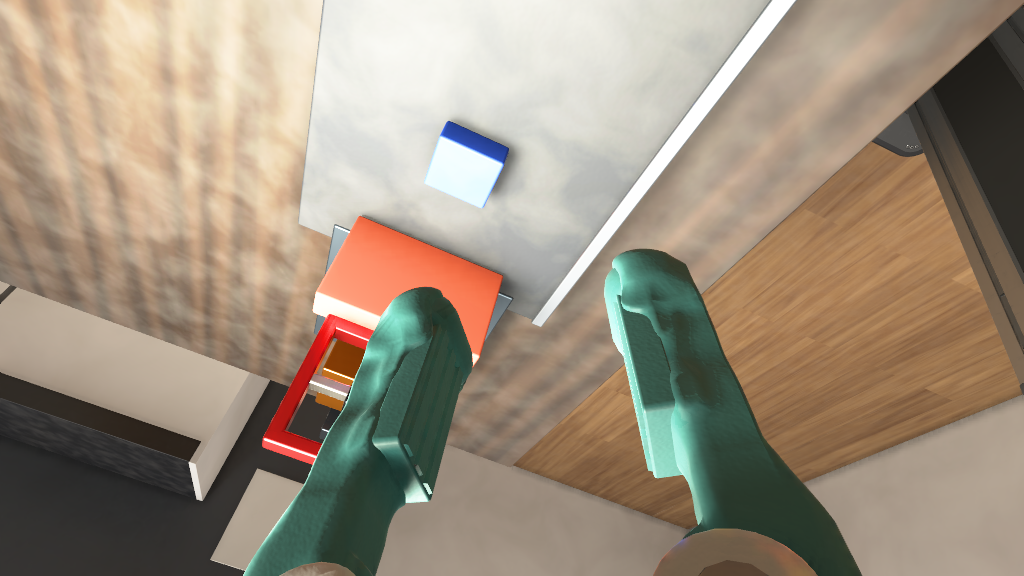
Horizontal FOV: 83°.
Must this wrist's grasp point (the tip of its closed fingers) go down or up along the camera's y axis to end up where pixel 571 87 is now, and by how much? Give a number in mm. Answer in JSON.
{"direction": "up", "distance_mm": 123}

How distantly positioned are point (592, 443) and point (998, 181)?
234.5 centimetres

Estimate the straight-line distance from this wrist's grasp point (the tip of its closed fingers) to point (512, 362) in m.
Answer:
0.500

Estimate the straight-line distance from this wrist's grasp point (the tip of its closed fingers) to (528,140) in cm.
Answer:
26.7

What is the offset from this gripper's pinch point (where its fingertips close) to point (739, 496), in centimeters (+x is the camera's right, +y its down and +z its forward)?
(2.2, 1.9, -5.3)

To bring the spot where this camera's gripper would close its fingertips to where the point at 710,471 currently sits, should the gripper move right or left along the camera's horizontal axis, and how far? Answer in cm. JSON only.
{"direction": "right", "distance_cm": 2.0}

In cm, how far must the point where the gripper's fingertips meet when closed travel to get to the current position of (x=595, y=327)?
42.8

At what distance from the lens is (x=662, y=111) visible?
0.336 meters

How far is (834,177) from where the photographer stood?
5.085ft

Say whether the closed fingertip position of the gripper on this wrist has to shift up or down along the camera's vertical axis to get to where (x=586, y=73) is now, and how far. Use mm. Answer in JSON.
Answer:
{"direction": "up", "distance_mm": 128}

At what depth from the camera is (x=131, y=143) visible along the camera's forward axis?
48.6cm

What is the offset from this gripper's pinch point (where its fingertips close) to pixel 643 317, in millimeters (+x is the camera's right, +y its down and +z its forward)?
(18, -1, -22)

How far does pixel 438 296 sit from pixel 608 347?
0.460m

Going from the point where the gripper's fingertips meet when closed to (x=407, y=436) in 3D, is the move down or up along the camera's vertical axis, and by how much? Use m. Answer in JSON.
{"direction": "down", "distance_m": 0.018}

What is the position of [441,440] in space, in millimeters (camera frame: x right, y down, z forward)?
(-13, 28, 105)

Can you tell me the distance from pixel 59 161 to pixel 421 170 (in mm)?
366

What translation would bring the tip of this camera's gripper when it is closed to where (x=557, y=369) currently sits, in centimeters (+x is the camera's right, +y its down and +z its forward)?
(4.3, 8.0, 48.7)

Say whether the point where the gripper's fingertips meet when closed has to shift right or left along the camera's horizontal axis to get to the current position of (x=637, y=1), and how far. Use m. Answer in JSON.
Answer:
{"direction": "right", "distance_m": 0.059}

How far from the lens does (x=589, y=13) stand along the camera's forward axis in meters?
0.303

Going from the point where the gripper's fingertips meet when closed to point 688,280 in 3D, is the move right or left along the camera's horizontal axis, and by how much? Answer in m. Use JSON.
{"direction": "right", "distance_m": 0.027}
